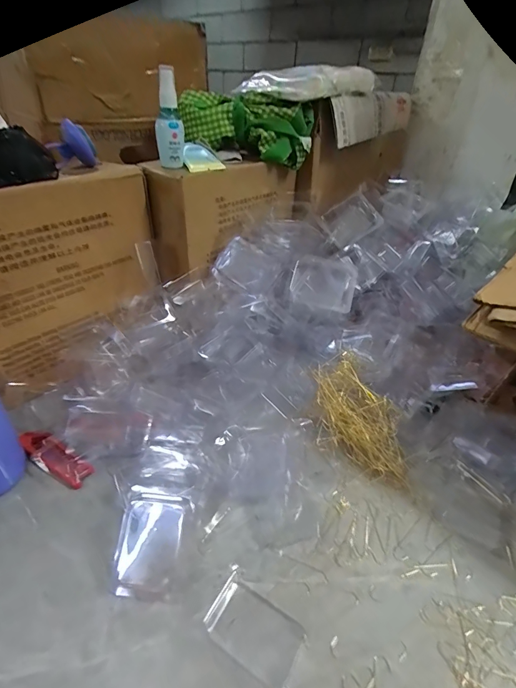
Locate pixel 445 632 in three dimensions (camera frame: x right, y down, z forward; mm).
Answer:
(159, 245, 320)

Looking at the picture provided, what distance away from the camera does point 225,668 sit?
293 mm

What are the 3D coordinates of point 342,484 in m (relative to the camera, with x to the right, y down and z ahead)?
(0.098, 0.163, 0.436)

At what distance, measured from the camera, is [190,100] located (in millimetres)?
628

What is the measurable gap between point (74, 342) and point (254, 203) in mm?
370

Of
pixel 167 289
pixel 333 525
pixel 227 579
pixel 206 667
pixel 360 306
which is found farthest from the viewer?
pixel 360 306

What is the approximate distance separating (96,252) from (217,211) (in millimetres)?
191

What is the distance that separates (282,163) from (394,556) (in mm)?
587

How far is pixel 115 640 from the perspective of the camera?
30.7 centimetres

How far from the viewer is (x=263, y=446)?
1.458 feet

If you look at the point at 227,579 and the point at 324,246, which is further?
the point at 324,246

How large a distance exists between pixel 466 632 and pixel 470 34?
97.3 cm

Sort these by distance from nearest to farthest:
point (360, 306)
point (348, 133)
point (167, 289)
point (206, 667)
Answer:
point (206, 667)
point (167, 289)
point (360, 306)
point (348, 133)

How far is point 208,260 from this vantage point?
613mm

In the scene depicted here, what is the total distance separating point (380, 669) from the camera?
11.72 inches

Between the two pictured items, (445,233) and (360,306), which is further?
(445,233)

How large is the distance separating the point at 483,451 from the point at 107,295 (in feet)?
1.850

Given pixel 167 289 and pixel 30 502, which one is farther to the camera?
pixel 167 289

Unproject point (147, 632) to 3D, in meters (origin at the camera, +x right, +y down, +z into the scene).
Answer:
(-0.092, 0.240, 0.313)

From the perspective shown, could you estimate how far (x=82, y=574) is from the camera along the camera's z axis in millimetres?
348

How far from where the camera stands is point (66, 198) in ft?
1.512

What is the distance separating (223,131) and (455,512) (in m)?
0.645

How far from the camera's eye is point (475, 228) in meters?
0.661
